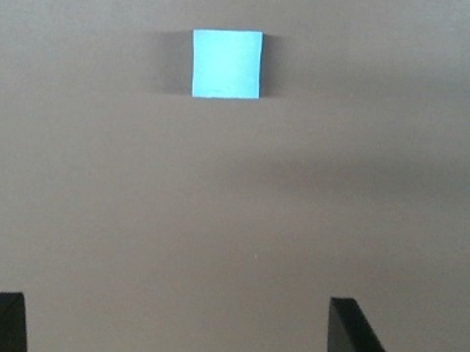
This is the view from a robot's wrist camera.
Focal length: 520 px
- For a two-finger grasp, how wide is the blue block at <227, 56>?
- Around 5.8 cm.
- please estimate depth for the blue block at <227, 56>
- Around 45.0 cm.
